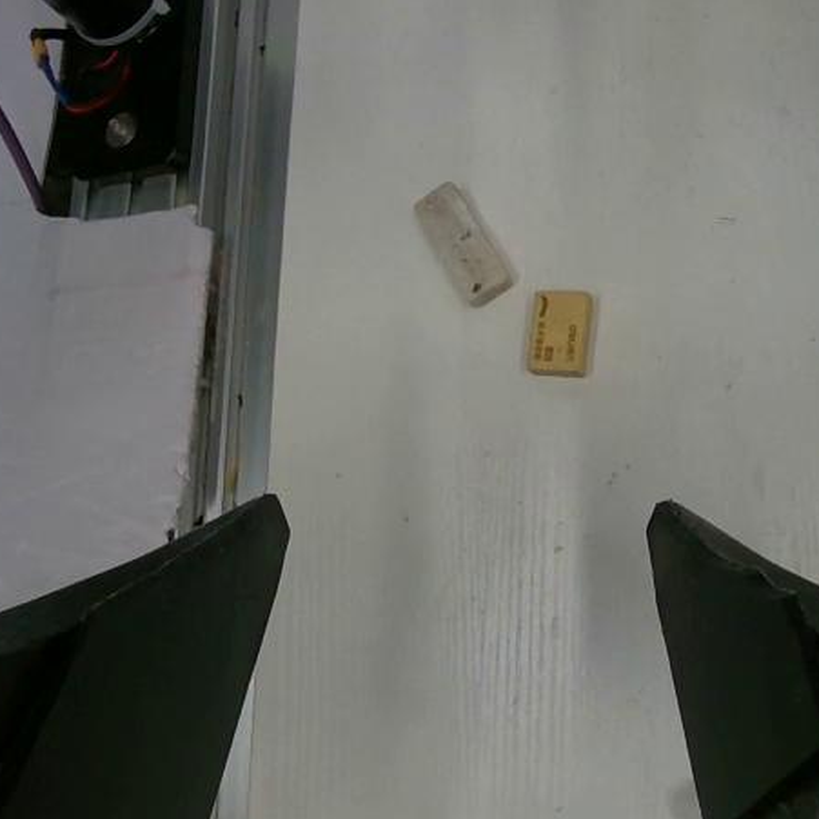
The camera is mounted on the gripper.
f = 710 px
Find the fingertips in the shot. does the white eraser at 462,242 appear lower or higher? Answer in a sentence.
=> In the shot, the white eraser at 462,242 appears higher than the fingertips.
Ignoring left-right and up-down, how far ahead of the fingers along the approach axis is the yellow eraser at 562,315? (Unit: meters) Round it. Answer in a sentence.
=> Moving straight along its axis, the tool tip reaches the level of the yellow eraser at 562,315 after 0.13 meters.
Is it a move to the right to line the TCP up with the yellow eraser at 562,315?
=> Yes.
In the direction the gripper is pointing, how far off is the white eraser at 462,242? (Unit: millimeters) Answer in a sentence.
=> Along the gripper's pointing direction, the white eraser at 462,242 lies ahead of the fingertips by 171 millimeters.
